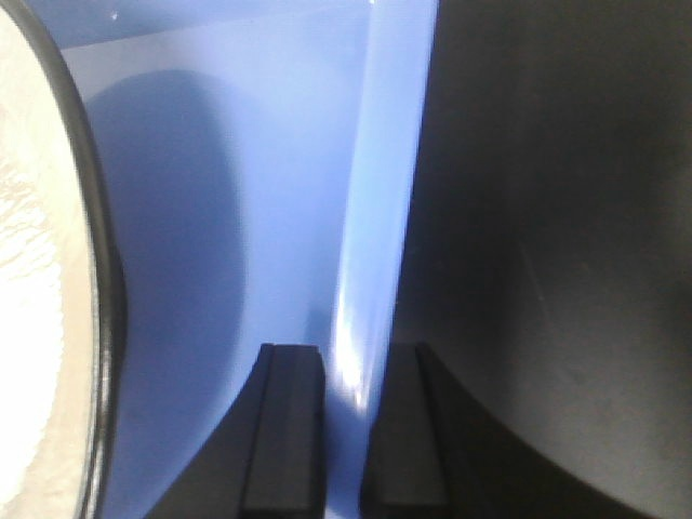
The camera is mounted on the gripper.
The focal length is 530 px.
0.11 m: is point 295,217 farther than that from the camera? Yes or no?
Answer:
yes
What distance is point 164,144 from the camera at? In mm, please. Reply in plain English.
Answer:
The estimated depth of point 164,144 from the camera is 195 mm.
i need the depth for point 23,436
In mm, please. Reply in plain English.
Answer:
In camera coordinates, point 23,436 has a depth of 149 mm.
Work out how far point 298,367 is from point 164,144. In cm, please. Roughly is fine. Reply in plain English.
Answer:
The estimated distance from point 164,144 to point 298,367 is 13 cm.
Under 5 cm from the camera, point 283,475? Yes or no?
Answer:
no
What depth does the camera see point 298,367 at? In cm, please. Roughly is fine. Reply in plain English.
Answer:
Along the camera's viewing axis, point 298,367 is 10 cm out.
